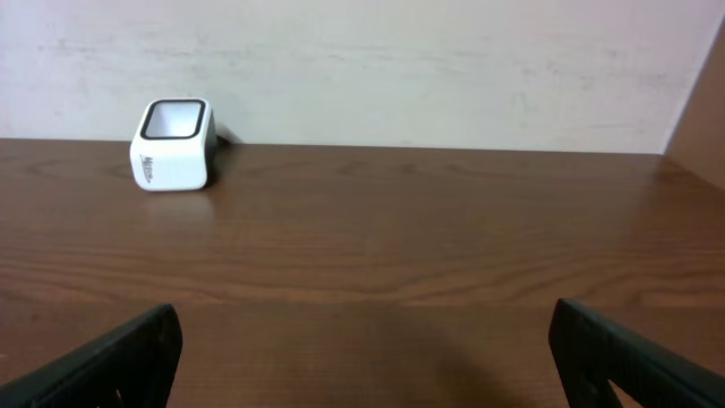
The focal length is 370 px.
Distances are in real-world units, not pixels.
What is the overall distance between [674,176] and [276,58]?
628mm

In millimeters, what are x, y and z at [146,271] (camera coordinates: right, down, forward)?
(-201, 65, 345)

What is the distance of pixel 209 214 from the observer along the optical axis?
1.405ft

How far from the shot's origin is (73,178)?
496mm

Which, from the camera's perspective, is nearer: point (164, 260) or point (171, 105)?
point (164, 260)

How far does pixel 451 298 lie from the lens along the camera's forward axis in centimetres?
32.6

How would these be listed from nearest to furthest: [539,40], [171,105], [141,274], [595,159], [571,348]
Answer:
[571,348]
[141,274]
[171,105]
[539,40]
[595,159]

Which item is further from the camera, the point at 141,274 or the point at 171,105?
the point at 171,105

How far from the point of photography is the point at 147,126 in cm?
46.8

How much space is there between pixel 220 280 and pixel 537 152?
1.752ft

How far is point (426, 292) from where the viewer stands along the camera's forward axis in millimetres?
332

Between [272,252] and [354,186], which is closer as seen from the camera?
[272,252]

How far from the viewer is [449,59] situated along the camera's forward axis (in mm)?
547

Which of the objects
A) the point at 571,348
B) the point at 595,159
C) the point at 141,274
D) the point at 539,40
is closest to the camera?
the point at 571,348

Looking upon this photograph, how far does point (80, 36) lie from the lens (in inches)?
20.55

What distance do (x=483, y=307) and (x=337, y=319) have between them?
127 millimetres

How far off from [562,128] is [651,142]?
0.535 feet

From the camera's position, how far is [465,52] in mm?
542

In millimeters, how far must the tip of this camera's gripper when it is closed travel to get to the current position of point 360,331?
209

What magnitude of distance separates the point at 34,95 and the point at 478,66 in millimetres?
685

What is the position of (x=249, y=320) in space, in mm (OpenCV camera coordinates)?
(-89, 96, 300)

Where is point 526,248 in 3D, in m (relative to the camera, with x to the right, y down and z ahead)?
(0.178, 0.049, 0.390)

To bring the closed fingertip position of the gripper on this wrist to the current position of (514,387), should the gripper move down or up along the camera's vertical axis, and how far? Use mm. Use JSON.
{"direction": "down", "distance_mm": 94}

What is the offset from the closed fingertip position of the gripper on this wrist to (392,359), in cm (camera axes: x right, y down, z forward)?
(2.5, 8.2, 17.7)

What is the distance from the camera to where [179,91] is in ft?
1.848

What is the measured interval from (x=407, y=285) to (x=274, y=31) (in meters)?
0.405

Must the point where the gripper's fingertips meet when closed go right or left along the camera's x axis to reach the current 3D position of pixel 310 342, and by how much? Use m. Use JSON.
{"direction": "left", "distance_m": 0.037}
